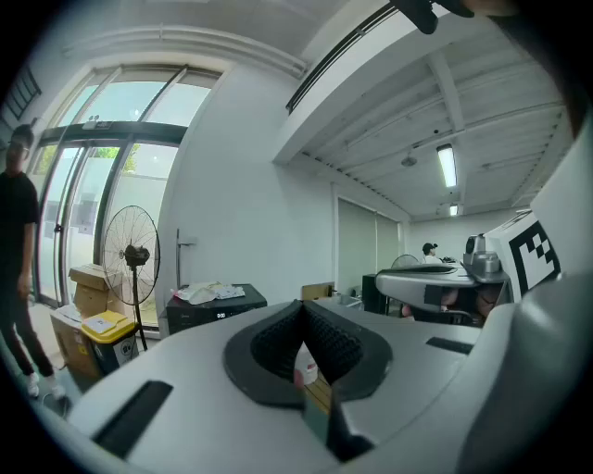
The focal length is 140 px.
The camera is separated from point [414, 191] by 2.7 metres.
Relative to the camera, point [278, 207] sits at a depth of 1.7 metres.
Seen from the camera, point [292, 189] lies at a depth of 1.9 metres.
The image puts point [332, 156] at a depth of 2.0 metres.
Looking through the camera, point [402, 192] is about 2.8 metres away.
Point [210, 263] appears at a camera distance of 1.3 metres.
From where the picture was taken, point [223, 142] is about 1.4 metres away.
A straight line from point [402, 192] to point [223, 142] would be 3.7 metres long.
